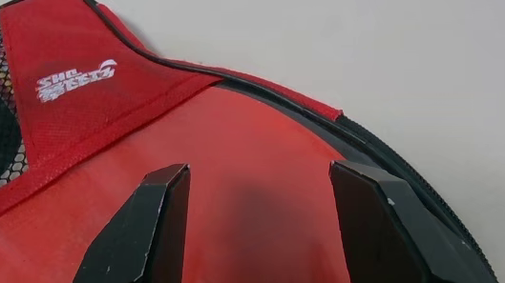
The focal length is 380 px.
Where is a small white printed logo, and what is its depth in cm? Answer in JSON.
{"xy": [75, 80], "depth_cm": 17.1}
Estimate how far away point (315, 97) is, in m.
0.170
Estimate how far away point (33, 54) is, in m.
0.187
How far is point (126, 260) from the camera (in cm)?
6.3
